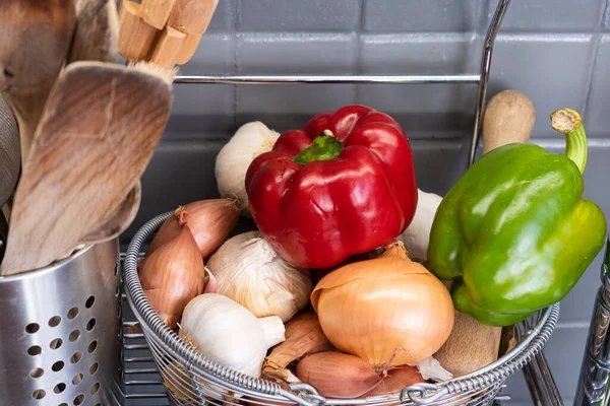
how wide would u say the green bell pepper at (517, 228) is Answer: 8.2 cm or so.
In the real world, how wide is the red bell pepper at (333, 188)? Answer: 9.2 cm, roughly.
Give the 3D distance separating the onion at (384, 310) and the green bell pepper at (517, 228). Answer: Roughly 8.3 cm in a straight line.
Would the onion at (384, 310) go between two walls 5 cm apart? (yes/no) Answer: No.
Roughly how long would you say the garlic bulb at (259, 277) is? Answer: I'd guess 5.7 cm.
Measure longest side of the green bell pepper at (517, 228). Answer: Roughly 11.8 cm at its longest.
